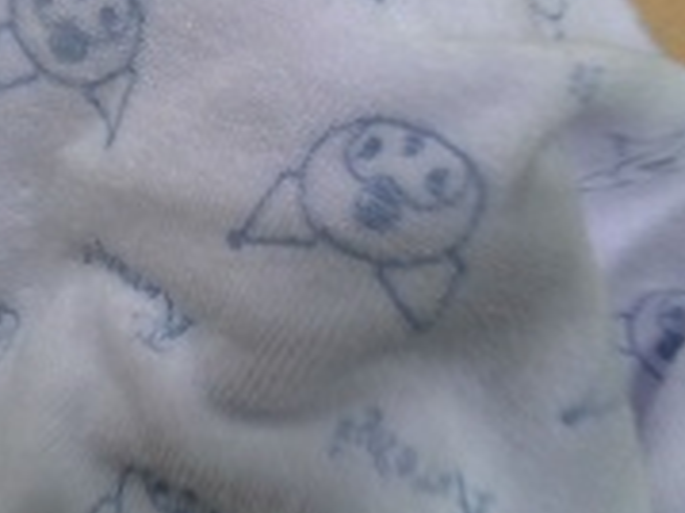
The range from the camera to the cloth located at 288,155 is 9.3 centimeters.
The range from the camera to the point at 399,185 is 10.1 centimeters.
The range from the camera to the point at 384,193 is 10.1 centimeters.
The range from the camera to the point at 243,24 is 10.3 centimeters.
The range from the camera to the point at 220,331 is 9.4 centimeters.
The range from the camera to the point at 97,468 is 9.7 centimeters.
